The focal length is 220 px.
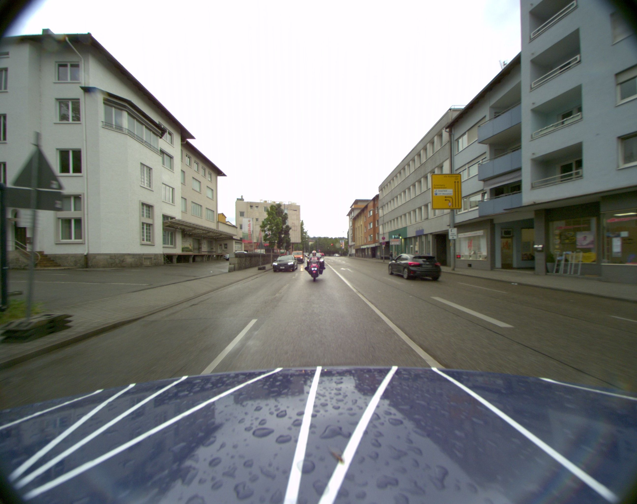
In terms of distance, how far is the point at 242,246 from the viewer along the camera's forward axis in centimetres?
4996

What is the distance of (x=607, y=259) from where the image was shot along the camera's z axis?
10971 mm

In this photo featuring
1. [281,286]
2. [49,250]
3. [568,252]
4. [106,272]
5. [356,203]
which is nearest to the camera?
[281,286]

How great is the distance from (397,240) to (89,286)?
3120 cm

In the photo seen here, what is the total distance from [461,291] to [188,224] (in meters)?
29.5

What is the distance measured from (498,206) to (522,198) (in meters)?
1.42

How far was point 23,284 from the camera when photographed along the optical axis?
12.9 ft

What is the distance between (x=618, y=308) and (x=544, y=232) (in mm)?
7894

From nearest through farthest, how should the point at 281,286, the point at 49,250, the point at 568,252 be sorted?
the point at 281,286, the point at 568,252, the point at 49,250

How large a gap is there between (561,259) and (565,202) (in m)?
3.31

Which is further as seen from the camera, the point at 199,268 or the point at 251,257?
the point at 251,257

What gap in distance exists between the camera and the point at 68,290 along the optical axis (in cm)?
885

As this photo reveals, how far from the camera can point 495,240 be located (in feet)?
54.1

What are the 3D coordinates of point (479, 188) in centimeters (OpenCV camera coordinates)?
(1263, -517, 1769)

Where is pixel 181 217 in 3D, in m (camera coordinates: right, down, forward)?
(-18.64, -4.99, 30.12)

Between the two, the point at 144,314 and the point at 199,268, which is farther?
the point at 199,268

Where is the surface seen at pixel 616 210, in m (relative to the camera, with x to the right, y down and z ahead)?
(12.84, -1.90, 9.69)

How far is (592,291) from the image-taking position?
29.3 ft

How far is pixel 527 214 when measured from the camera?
14240mm

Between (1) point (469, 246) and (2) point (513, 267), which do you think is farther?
(1) point (469, 246)

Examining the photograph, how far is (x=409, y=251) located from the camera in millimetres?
31236

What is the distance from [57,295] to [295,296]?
8596 mm

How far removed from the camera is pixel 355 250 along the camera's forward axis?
7608 cm
